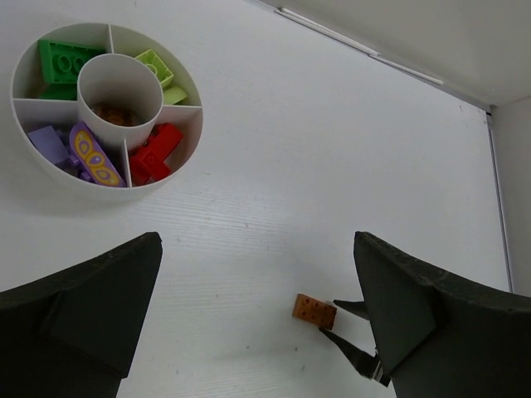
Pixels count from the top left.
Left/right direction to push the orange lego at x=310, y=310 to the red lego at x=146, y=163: left.
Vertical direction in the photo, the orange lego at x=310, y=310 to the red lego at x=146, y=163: up.
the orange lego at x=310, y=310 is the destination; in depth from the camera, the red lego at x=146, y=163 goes farther
